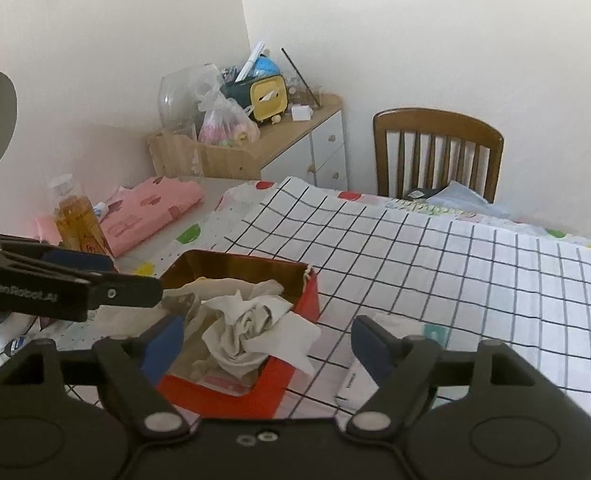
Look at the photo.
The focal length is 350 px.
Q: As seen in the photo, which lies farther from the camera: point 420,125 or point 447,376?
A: point 420,125
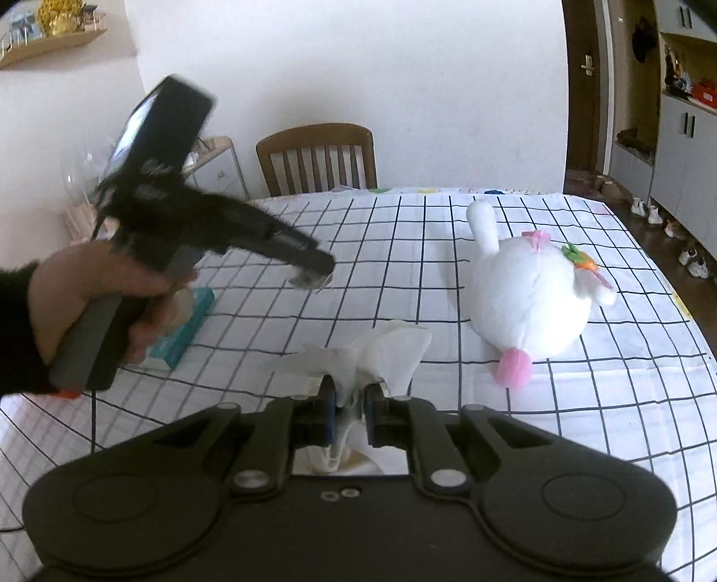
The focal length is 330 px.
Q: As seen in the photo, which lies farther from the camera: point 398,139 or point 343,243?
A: point 398,139
